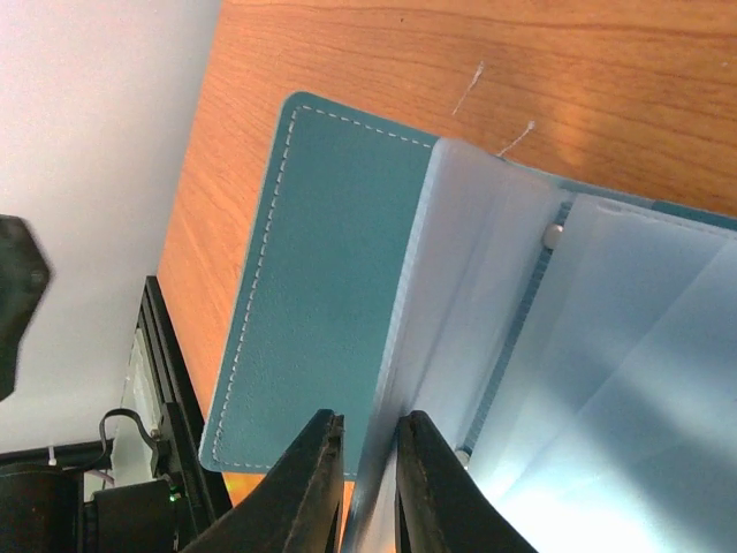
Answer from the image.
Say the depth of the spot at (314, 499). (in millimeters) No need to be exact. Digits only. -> 60
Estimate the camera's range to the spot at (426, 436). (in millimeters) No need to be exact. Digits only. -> 78
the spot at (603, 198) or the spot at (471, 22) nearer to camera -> spot at (603, 198)
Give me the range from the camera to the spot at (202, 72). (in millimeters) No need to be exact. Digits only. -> 480
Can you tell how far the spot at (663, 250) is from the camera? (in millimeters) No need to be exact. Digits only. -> 97
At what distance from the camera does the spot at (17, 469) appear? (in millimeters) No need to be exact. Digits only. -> 289
